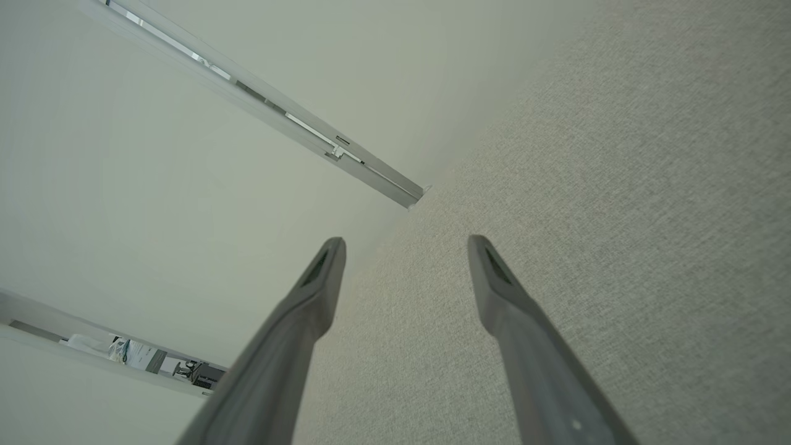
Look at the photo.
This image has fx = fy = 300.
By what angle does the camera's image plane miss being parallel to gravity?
22°
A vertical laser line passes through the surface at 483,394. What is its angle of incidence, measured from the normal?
0°
